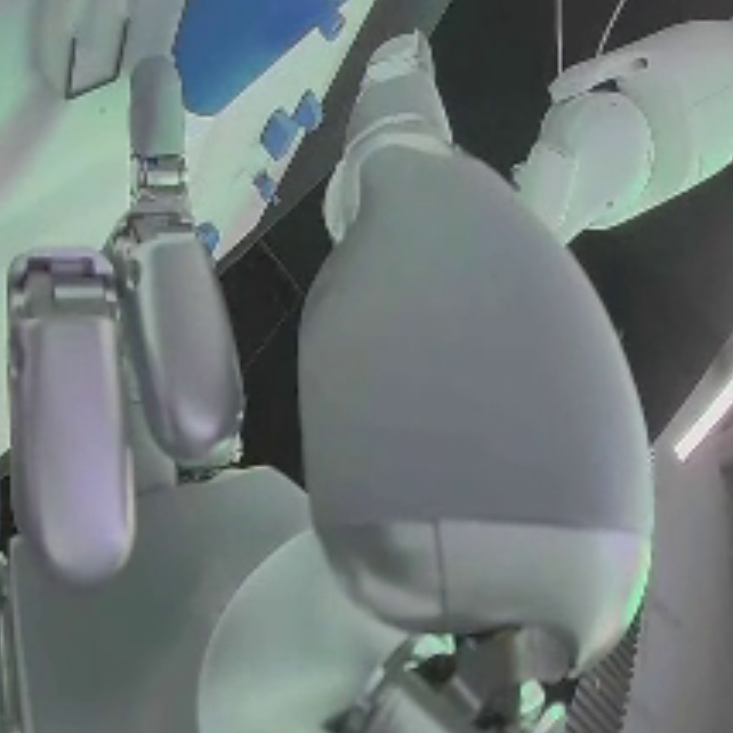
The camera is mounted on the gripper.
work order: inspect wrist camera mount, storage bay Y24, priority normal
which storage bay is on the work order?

the work order lists storage bay Y24.

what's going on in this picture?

it's a close-up of a grey robot hand with its fingers and thumb in view, with a pale surface with blue patches and a dark floor behind it.

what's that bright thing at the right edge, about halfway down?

it looks like a glowing strip of white light.

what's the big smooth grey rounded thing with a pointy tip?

the robot hand's thumb

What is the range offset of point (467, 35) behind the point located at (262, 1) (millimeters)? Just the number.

533

